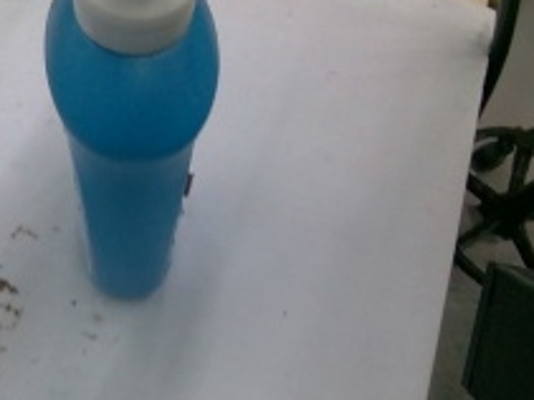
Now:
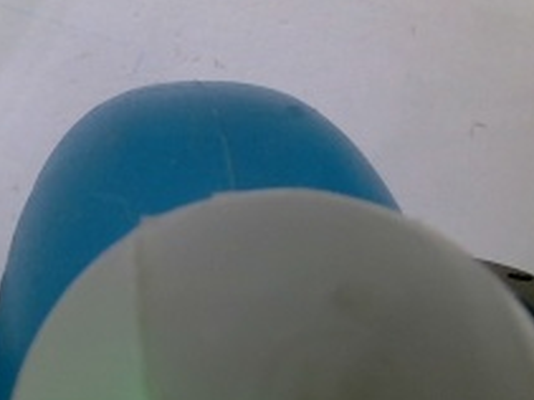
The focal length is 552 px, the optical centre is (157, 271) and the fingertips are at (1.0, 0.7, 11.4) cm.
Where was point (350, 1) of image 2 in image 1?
out of view
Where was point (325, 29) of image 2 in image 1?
[232, 11]
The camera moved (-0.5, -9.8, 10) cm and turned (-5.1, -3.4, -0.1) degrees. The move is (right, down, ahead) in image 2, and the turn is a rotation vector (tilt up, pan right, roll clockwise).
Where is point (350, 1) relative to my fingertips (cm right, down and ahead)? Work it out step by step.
Same point in image 1: out of view, so can't triangulate
Estimated depth: about 25.7 cm
Right of the camera: about 9.1 cm
Down from the camera: about -12.7 cm
Offset = (right, down, depth) - fingertips = (9.1, -12.7, 25.7) - (1.0, 0.7, 11.4) = (8.1, -13.4, 14.3) cm
Between the fingers? no
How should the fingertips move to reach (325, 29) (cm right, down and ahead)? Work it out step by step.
Same point in image 1: (232, 11)
Lens distortion: small
Without the rotation = (232, 11) rotated by (5.1, 3.4, 0.1) degrees = (271, -55)
Shift in y = -55 - 29 = -84 px
Pixels from centre = -55 - 271 = -326 px
Depth = (focal length * move down - pixels from centre * move ahead) / shift = (552 * (-9.8) - (-326) * 10) / (-84) = (-5409.6 - (-3260)) / (-84) = -2149.6 / (-84) = 25.6 cm
Right of the camera = (x - centre x) * depth / focal length = (325 - 157) * 25.6 / 552 = 7.8 cm
Down from the camera = (y - centre y) * depth / focal length = (29 - 271) * 25.6 / 552 = -11.2 cm
Offset = (right, down, depth) - fingertips = (7.8, -11.2, 25.6) - (1.0, 0.7, 11.4) = (6.8, -11.9, 14.2) cm
Between the fingers? no
